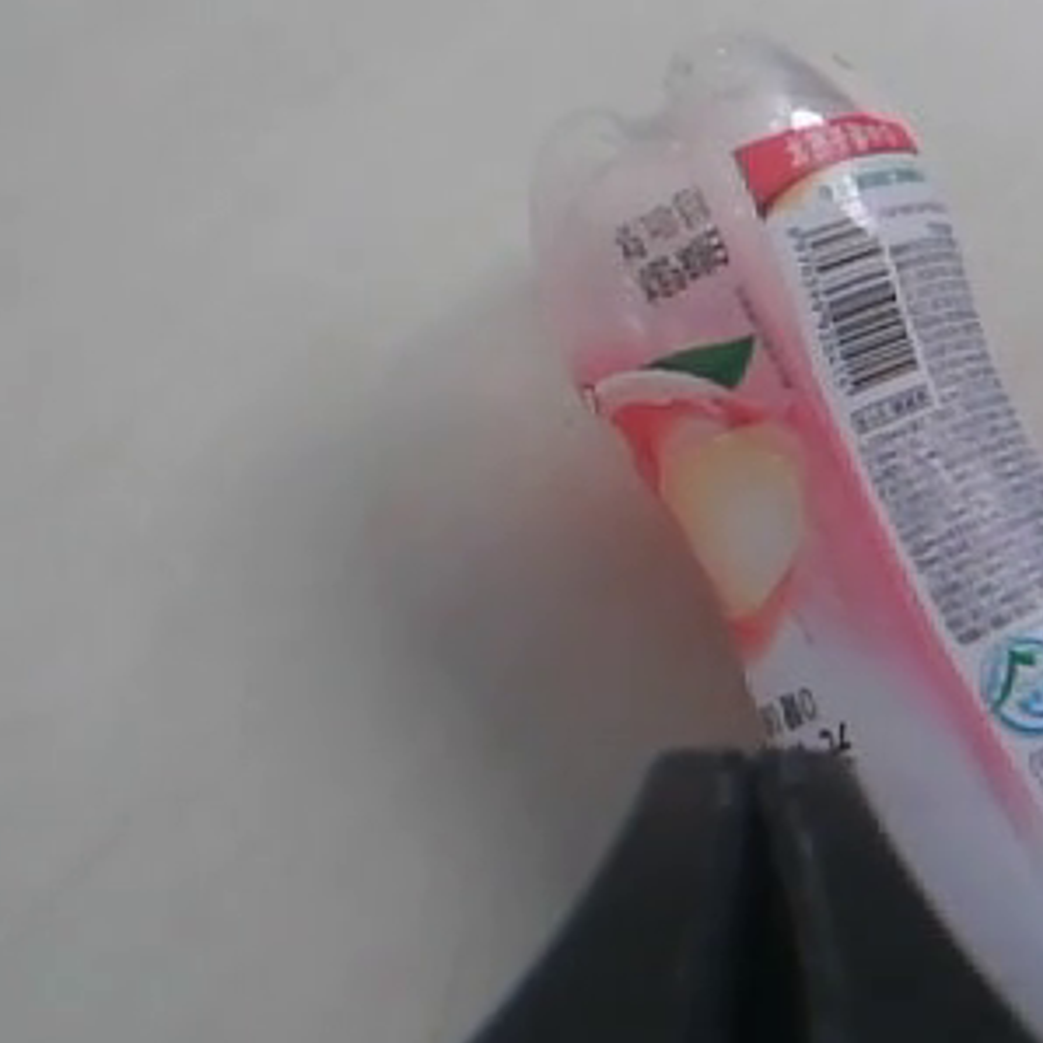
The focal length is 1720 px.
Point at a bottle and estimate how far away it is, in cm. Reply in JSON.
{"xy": [750, 278], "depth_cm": 24.3}
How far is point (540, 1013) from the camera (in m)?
0.082
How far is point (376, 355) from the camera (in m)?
0.294
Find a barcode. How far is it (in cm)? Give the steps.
Pixel: (845, 267)
Edges: (833, 227), (880, 384)
Size in the image = sqrt((880 - 833)**2 + (384 - 227)**2) = 164 px
True size ~ 2.4 cm
Distance = focal length * true size / size in the image = 1720 * 2.4 / 164 = 25.2 cm
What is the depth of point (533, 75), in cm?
31.5
